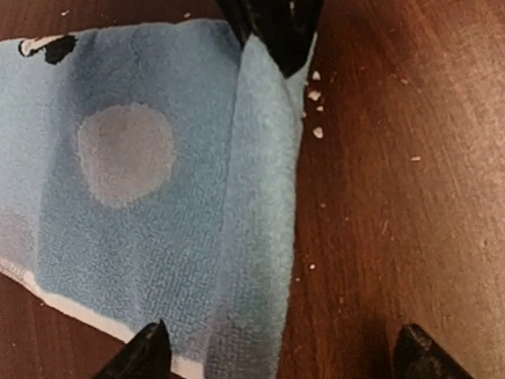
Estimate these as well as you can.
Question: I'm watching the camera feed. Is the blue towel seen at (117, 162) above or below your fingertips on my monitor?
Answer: above

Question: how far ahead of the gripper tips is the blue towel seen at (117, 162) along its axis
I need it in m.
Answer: approximately 0.073 meters

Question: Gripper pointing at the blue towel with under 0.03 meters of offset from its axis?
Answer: no

